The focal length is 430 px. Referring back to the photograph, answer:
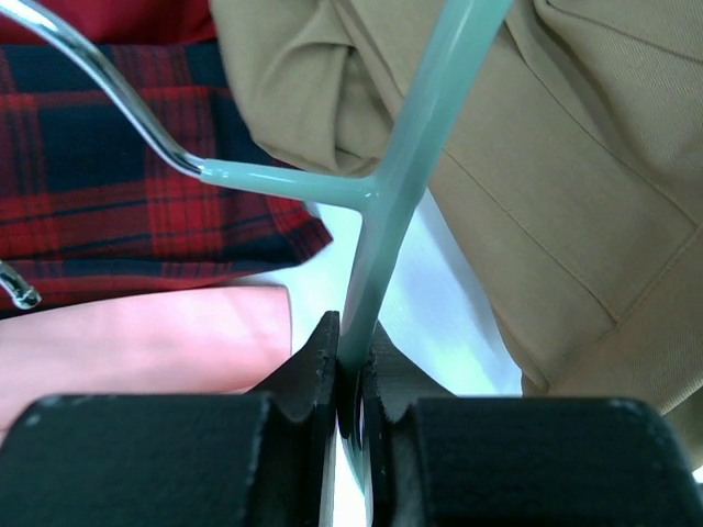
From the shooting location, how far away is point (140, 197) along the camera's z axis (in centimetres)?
23.2

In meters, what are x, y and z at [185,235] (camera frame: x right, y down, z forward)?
(-0.101, -0.016, 0.249)

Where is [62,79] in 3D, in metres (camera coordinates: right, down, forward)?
(-0.133, -0.083, 0.190)

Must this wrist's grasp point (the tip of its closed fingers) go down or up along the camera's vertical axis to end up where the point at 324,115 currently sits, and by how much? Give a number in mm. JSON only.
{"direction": "up", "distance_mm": 92}

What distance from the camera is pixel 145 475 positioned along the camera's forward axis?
2.9 cm

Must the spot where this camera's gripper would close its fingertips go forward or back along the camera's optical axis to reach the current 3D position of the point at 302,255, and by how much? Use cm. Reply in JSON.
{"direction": "forward", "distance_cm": 12.5}

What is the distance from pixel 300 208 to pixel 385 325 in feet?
0.298

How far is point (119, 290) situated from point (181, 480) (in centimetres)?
24.8

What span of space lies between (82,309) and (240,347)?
9.2 centimetres

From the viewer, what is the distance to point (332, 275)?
0.913 ft

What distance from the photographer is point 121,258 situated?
0.227 meters

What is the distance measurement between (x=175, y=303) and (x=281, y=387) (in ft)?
0.680

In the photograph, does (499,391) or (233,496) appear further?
(499,391)

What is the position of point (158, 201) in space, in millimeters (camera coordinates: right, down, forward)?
(-111, -34, 238)

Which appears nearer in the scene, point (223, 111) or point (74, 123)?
point (74, 123)

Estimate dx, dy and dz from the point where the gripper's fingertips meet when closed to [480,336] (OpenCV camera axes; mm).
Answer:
(73, 25, 93)

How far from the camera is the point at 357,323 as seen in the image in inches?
3.82

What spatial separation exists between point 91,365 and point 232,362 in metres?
0.076

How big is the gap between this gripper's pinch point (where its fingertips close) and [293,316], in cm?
14.9

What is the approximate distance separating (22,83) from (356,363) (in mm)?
194

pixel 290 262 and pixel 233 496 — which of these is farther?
pixel 290 262

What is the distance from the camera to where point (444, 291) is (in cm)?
25.0

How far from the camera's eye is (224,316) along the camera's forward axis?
27.2 cm

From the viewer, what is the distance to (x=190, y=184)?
244 mm

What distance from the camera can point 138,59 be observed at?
8.56 inches

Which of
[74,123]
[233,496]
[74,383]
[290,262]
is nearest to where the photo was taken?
[233,496]

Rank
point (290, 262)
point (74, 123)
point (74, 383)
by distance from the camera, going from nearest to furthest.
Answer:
point (74, 123) → point (74, 383) → point (290, 262)
